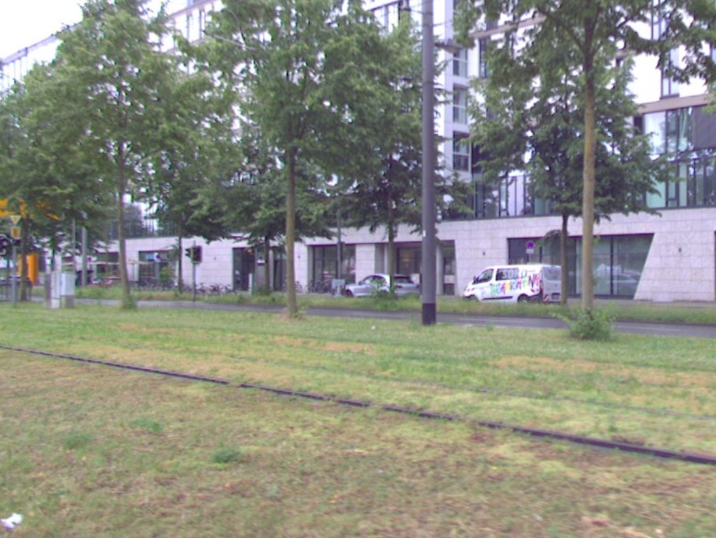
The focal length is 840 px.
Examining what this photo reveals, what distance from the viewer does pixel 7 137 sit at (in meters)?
38.2

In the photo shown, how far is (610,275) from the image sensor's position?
45185mm

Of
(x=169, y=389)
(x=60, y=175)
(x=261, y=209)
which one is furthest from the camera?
(x=261, y=209)

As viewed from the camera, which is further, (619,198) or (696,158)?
(696,158)

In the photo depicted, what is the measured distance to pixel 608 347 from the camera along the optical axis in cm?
1510

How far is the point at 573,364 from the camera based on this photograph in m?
11.9

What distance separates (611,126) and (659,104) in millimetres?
12275

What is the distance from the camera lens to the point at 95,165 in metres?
33.7

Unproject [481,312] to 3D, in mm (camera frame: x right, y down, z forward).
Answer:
(4903, 1661, 32873)

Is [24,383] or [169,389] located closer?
[169,389]

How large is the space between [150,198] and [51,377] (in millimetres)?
43585

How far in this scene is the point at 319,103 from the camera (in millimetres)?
21414

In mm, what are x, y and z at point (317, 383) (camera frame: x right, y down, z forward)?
(-443, 1343, 10544)

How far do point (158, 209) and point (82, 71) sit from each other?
87.8 ft

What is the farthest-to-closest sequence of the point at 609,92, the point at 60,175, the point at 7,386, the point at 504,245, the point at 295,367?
the point at 504,245 > the point at 60,175 > the point at 609,92 > the point at 295,367 > the point at 7,386

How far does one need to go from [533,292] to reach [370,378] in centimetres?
2461

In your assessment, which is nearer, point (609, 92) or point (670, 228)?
point (609, 92)

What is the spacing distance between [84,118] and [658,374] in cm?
2479

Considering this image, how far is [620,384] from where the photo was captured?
9402 mm

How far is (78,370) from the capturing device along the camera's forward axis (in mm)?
13158

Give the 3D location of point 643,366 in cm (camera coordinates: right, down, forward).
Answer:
(405, 135, 1147)

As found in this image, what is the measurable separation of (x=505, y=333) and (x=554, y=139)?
1438 centimetres

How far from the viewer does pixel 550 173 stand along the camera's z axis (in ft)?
101
